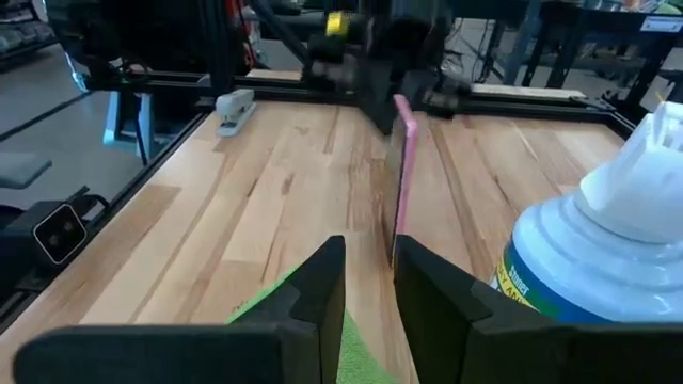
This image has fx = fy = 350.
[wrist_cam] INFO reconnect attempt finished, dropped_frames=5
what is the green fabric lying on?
The green fabric is lying on the wooden tabletop.
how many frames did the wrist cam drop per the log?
The log says 5 frames were dropped.
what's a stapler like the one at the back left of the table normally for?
fastening sheets of paper together
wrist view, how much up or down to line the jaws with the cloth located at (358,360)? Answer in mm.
Down by 110 millimeters.
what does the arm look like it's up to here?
It seems to be handling a thin pink-edged item over a wooden table.
